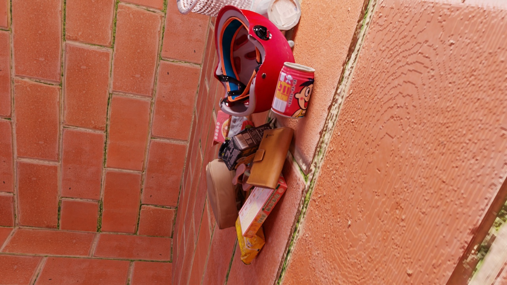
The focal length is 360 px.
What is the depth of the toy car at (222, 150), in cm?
101.8
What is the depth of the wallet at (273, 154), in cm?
77.6
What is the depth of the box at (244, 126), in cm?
113.5
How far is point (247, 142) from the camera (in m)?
0.857
